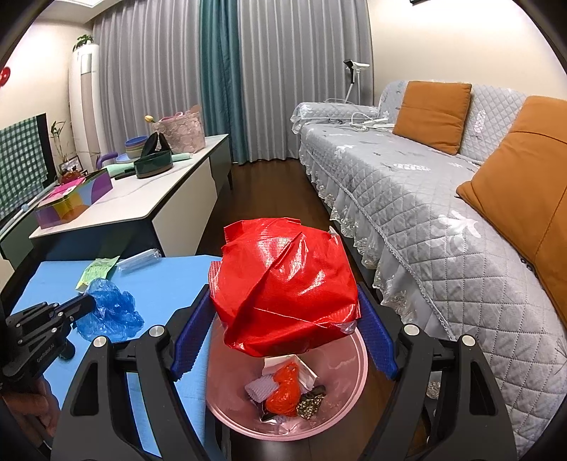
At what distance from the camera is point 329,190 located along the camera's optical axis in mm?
927

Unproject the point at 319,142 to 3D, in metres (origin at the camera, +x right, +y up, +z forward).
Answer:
(0.182, 0.460, 1.024)

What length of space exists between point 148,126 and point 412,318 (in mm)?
2533

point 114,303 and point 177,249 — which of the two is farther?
point 177,249

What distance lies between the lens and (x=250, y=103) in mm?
1808

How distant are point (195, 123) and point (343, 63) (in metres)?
1.751

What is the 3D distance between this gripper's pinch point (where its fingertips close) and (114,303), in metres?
0.190

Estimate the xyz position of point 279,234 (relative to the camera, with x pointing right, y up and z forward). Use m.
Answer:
(-0.002, -0.001, 0.113)

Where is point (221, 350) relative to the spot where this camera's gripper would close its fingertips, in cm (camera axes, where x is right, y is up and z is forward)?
(-11.0, -17.0, 20.5)

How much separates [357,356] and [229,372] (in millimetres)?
251

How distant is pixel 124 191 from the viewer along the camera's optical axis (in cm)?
50.9

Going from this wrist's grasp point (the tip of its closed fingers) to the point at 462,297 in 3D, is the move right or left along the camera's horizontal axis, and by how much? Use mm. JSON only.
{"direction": "right", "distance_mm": 271}

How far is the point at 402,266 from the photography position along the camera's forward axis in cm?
41.3

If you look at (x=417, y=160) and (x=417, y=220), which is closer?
(x=417, y=220)

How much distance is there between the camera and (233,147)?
200.3 cm

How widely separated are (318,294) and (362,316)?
0.082 ft

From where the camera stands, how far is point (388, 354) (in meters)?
0.065

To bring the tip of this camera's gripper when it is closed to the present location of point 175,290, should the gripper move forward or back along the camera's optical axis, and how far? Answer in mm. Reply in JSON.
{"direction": "forward", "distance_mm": 203}

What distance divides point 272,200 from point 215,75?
1.415 metres

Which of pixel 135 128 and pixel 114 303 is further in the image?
pixel 135 128

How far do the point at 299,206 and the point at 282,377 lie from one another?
992mm

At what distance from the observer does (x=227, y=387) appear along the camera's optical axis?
33.8cm

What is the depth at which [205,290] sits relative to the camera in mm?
105

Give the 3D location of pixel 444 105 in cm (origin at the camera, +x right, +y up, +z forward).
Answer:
(79.4, 63.2, 71.3)

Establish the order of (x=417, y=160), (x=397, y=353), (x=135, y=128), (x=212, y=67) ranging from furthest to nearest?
(x=135, y=128)
(x=212, y=67)
(x=417, y=160)
(x=397, y=353)

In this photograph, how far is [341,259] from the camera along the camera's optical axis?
110 mm

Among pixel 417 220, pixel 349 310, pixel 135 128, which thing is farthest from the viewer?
pixel 135 128
